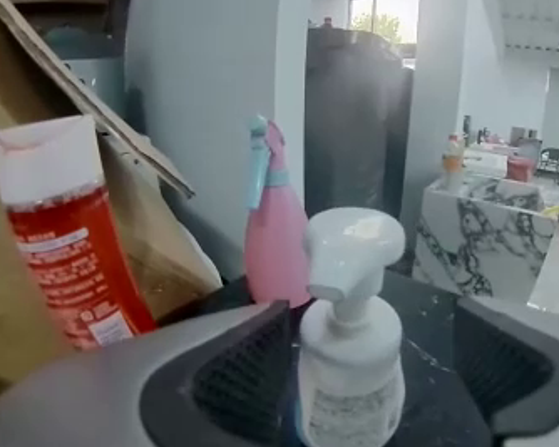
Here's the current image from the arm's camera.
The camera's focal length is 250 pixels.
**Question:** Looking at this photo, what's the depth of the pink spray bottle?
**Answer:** 26.7 cm

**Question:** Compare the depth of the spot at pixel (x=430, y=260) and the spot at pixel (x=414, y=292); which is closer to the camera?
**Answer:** the spot at pixel (x=414, y=292)

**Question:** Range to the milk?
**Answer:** not in view

